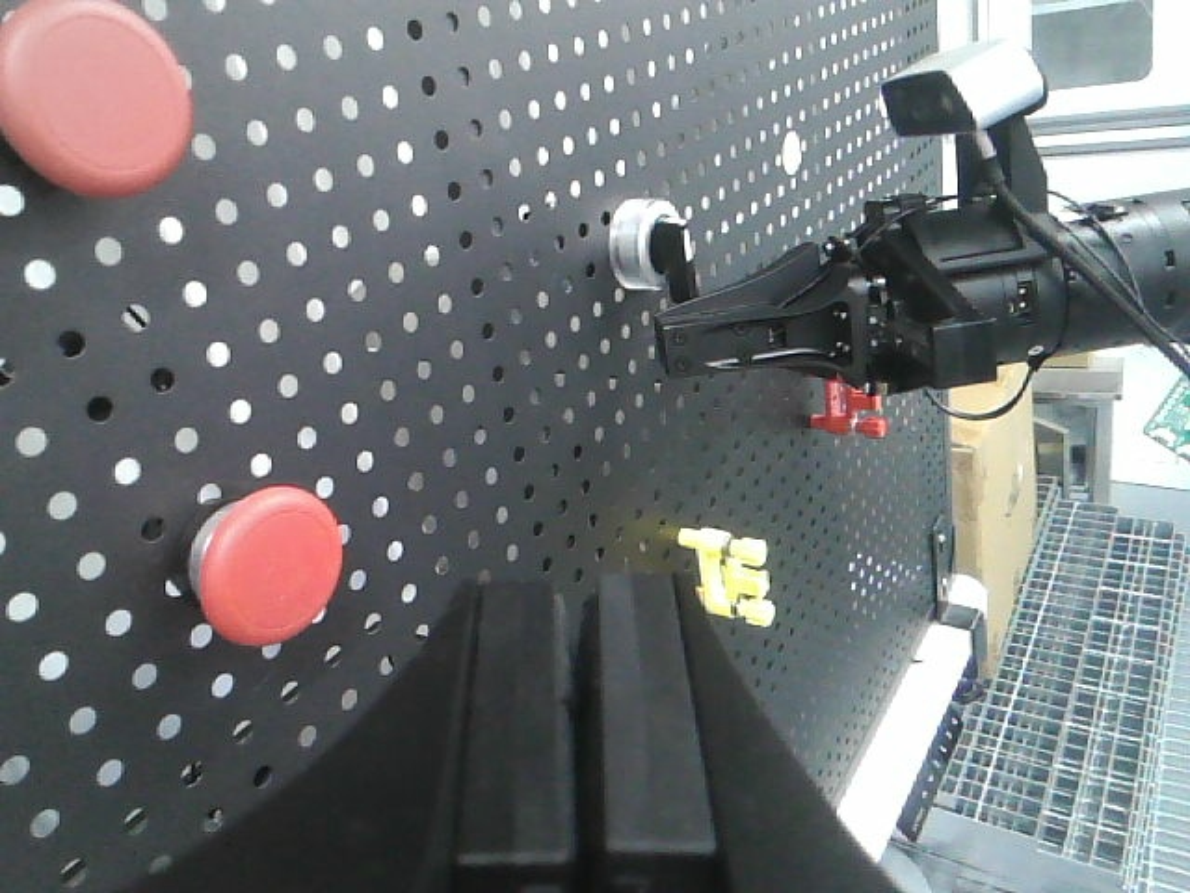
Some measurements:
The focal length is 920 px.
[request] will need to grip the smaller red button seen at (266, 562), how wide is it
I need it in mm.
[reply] 41 mm
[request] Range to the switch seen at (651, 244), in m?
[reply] 0.360 m
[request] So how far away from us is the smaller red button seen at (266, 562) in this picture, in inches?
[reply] 9.1 in
